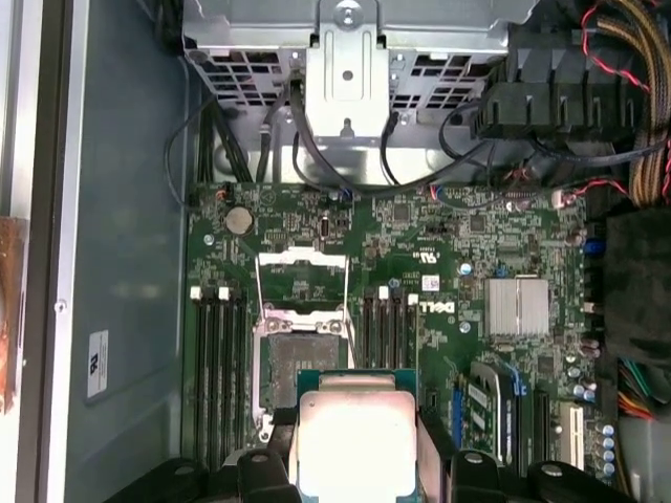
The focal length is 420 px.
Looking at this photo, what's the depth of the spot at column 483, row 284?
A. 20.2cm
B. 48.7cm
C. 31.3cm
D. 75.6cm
C. 31.3cm
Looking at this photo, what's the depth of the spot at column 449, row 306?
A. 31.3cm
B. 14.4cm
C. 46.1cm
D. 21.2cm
A. 31.3cm
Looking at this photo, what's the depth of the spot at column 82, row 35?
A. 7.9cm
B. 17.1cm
B. 17.1cm
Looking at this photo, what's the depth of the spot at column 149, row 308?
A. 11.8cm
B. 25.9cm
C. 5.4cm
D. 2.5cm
B. 25.9cm
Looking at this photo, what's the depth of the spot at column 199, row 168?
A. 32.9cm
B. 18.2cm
A. 32.9cm
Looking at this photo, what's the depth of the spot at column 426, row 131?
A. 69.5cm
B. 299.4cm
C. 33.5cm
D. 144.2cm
C. 33.5cm
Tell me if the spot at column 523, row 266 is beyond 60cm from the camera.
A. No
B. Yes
A. No
